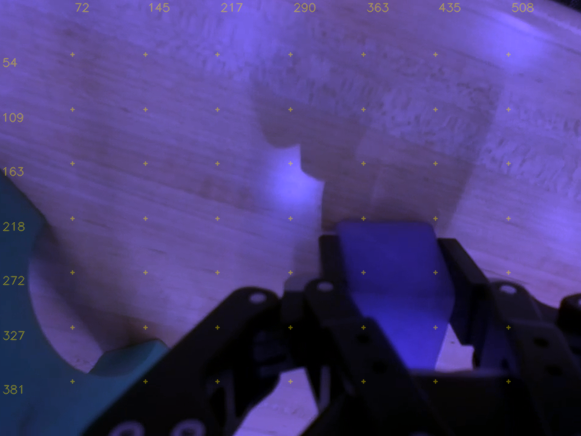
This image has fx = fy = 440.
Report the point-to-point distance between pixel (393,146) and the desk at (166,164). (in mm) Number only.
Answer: 83
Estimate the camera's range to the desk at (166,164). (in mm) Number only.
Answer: 167
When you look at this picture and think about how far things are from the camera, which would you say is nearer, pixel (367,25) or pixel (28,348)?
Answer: pixel (367,25)
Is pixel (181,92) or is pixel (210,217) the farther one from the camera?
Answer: pixel (210,217)
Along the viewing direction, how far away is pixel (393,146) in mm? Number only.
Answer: 155
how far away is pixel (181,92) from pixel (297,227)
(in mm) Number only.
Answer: 68
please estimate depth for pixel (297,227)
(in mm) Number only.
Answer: 181
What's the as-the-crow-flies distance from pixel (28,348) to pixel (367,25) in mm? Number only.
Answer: 157
